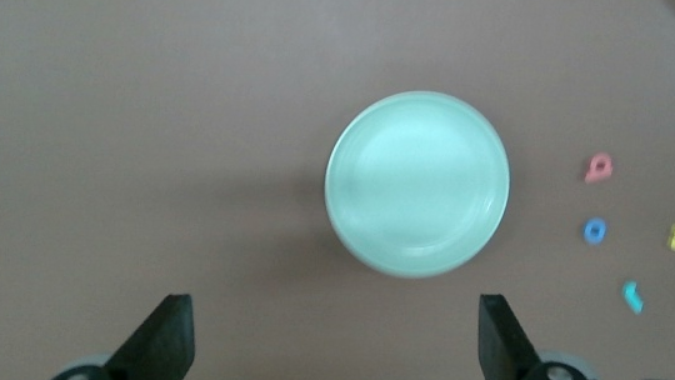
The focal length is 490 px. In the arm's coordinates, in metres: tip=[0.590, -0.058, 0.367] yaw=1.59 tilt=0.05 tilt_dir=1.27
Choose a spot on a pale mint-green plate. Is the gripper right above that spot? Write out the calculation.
Pale mint-green plate: at (418, 169)
Spot straight below the gripper: (342, 147)
Error right in the picture ≈ 0.082 m
Error up in the picture ≈ -0.031 m
Picture right, in the arm's axes = (cos(yaw), sin(yaw)) = (cos(1.59), sin(1.59)) = (-0.019, 1.000)
Picture up, in the arm's axes = (-sin(yaw), cos(yaw)) = (-1.000, -0.019)
Move = error right · picture right + error up · picture up = 0.082 · (-0.019, 1.000) + (-0.031) · (-1.000, -0.019) = (0.029, 0.083) m
Target = tip + move = (0.590, -0.058) + (0.029, 0.083) = (0.619, 0.025) m
Length of the move = √(0.029² + 0.083²) = 0.088 m
Lined up (within 0.02 m)? 0.088 ≥ 0.02, so no
